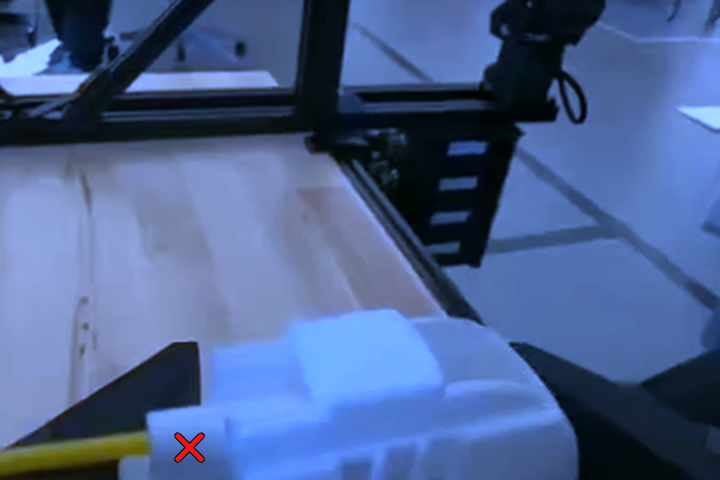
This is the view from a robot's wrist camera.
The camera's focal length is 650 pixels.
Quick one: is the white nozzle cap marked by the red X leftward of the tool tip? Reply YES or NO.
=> YES
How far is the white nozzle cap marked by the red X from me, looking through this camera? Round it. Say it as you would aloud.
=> seven centimetres
